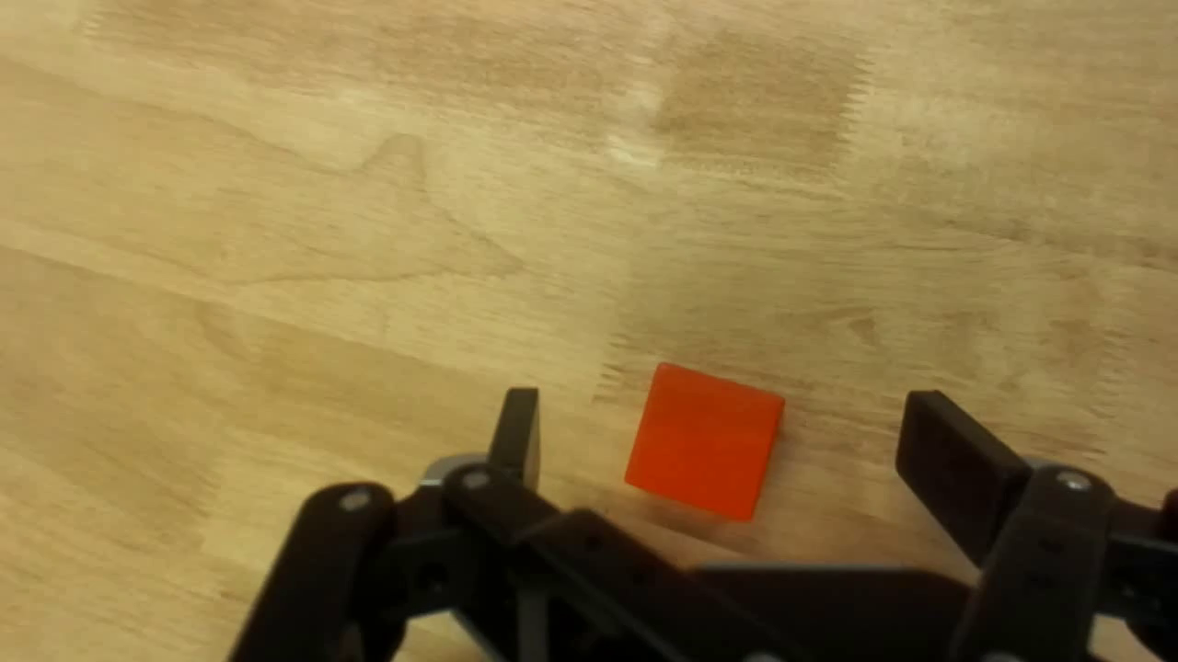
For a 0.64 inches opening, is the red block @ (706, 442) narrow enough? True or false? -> false
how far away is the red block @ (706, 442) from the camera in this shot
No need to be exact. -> approx. 7 inches
